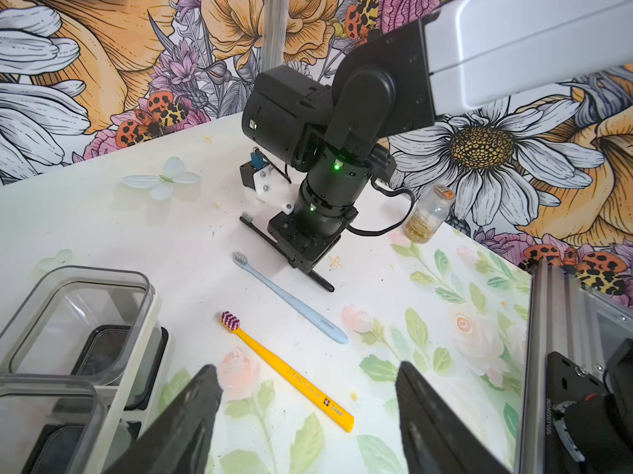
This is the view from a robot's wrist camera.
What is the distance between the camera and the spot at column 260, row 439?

10.2in

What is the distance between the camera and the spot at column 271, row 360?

11.9in

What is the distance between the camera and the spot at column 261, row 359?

12.0in

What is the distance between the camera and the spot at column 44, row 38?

13.3in

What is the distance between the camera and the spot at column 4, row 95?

13.2in

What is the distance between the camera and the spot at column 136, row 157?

18.5in

